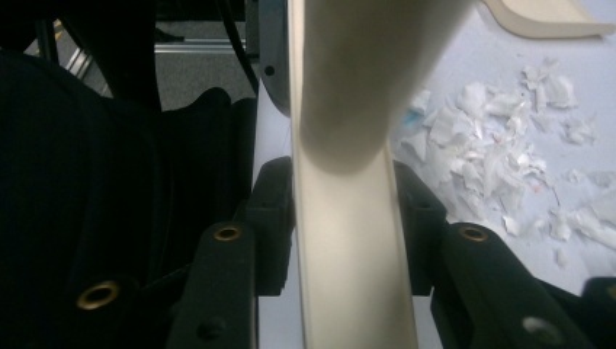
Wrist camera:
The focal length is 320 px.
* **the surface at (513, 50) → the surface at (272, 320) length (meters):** 0.316
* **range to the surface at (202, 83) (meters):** 1.227
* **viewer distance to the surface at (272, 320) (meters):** 0.170
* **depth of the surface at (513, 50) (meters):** 0.296
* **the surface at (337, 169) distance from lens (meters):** 0.090
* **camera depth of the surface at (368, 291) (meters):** 0.075
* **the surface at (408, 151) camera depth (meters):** 0.229
